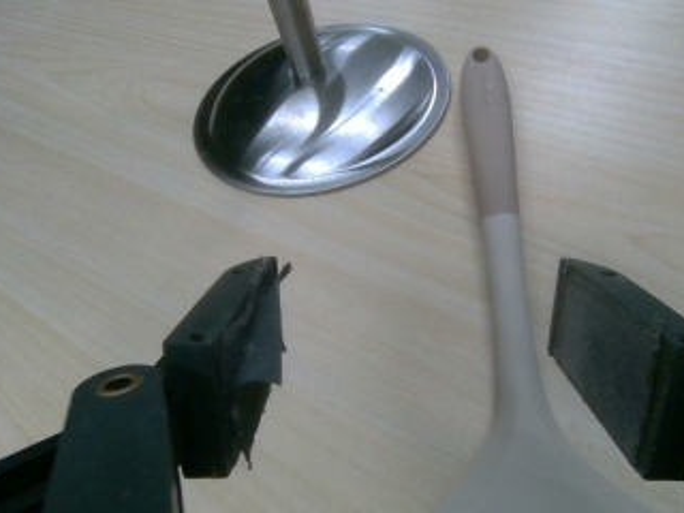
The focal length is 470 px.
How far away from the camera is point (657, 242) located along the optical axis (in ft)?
0.587

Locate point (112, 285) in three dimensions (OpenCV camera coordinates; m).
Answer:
(-0.107, 0.013, 0.224)

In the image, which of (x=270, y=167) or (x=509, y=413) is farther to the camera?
(x=270, y=167)

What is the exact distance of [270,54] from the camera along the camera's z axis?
29.0cm

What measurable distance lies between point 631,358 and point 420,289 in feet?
0.390

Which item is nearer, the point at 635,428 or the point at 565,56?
the point at 635,428

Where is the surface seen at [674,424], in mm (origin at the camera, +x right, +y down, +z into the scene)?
(50, 25, 66)

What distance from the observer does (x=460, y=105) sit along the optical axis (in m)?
0.246

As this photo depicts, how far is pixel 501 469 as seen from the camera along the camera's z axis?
146 mm

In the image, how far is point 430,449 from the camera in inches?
6.11

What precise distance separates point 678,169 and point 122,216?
26.9cm

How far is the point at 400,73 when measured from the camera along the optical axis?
25.9cm

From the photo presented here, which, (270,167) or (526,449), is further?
(270,167)

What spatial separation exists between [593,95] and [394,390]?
18.4cm

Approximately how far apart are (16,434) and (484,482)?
0.179 meters

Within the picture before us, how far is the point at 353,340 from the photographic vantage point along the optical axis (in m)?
0.183

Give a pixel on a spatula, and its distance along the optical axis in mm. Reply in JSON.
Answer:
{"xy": [503, 321], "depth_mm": 174}

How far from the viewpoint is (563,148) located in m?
0.216
